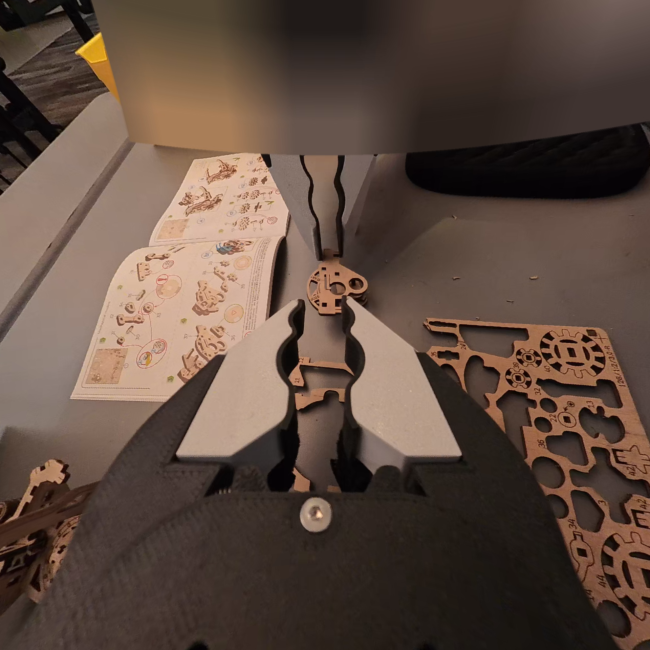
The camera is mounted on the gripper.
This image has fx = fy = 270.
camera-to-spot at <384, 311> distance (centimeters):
19.3
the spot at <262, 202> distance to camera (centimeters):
27.5
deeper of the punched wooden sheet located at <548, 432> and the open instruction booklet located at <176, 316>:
open instruction booklet
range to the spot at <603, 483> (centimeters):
12.8
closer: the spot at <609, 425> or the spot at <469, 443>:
spot at <469, 443>
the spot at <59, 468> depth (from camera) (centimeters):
13.7
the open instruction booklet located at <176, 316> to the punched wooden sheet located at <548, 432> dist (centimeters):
24.6
